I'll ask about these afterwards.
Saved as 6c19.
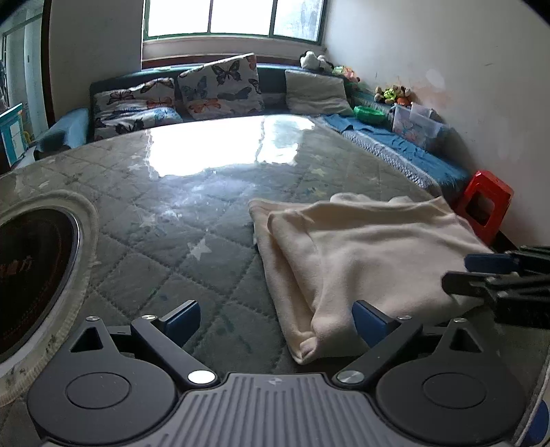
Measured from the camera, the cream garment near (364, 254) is 194 millimeters away.
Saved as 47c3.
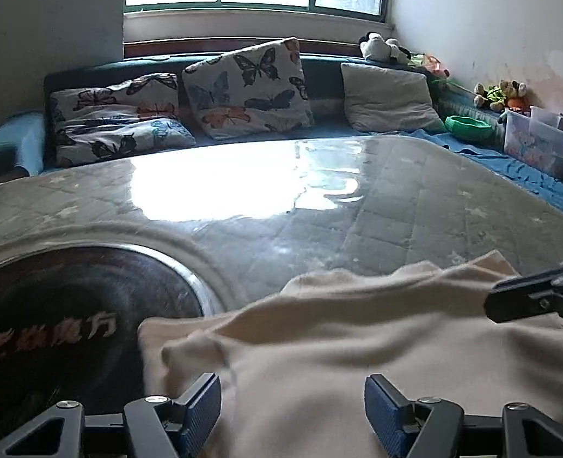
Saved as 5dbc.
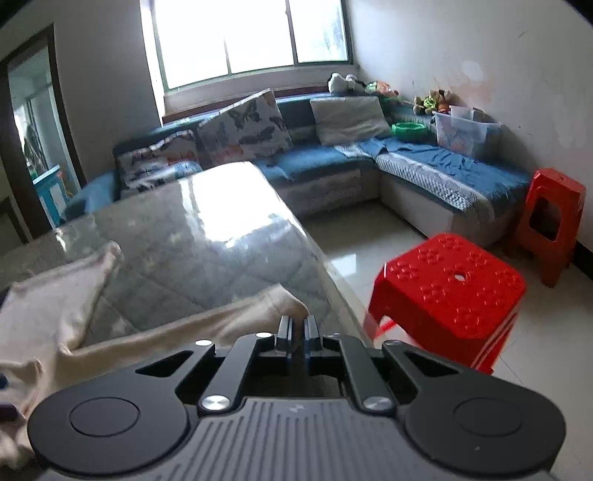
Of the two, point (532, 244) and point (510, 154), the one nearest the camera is point (532, 244).
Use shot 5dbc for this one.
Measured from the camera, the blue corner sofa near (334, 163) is 1531 millimeters away.
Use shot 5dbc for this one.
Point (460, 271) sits 503 millimeters from the camera.
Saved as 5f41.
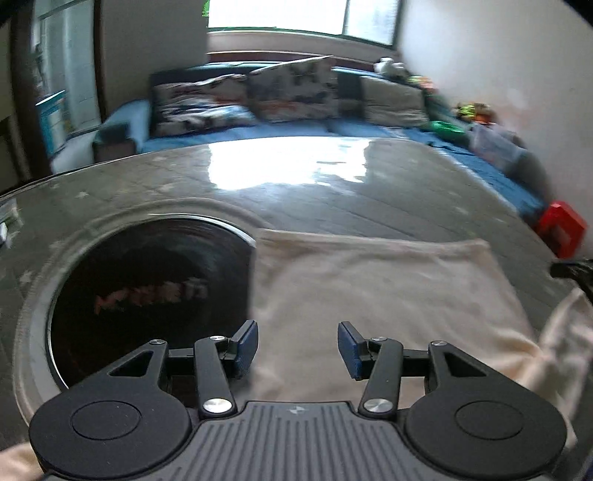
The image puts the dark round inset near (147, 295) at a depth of 218 millimeters.
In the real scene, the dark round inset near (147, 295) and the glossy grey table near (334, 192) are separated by 263 millimeters, point to point.
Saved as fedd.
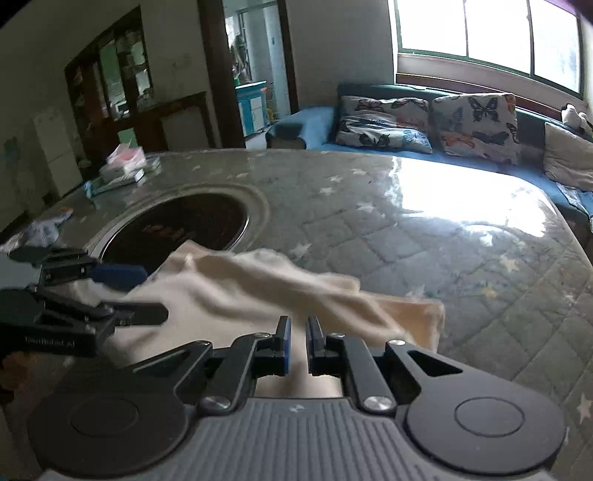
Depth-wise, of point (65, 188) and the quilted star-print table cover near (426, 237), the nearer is the quilted star-print table cover near (426, 237).
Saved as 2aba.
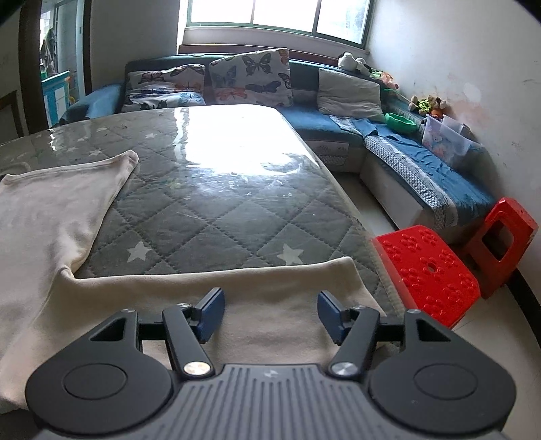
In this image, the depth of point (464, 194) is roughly 1058 millimeters.
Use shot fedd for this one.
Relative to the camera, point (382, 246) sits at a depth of 285 millimeters.
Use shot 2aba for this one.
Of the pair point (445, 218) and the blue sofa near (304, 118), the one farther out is the blue sofa near (304, 118).
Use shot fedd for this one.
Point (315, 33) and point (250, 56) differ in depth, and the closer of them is point (315, 33).
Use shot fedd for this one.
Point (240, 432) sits 49 millimeters from the camera.
